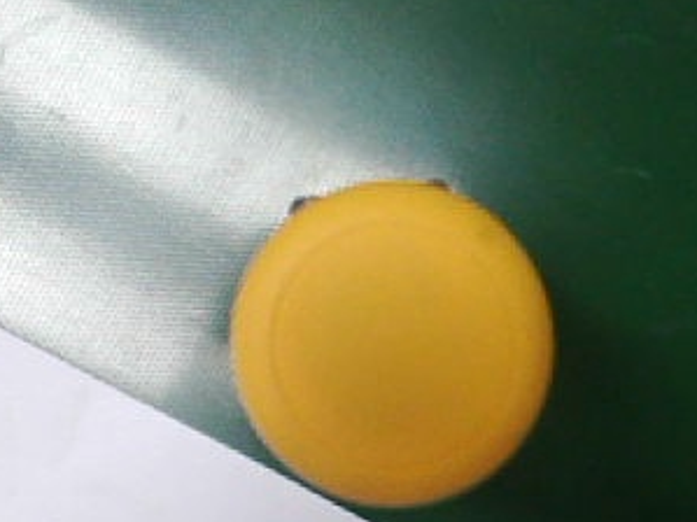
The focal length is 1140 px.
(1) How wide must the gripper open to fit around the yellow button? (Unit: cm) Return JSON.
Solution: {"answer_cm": 4.0}
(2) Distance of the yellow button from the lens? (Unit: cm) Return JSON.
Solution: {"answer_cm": 14.0}
